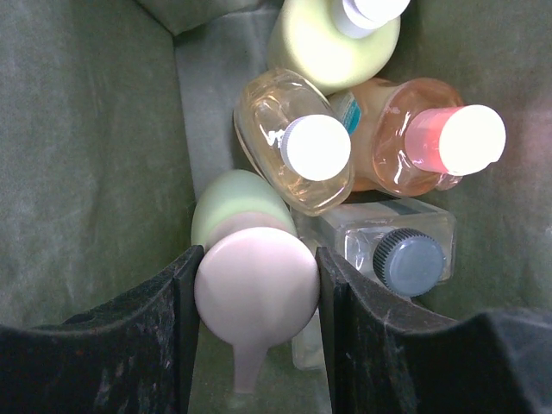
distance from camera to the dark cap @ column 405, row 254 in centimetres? Depth: 17.5 centimeters.
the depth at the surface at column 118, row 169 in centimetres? 18.3 centimeters, roughly.
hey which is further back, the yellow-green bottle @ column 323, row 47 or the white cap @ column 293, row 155 The yellow-green bottle is further away.
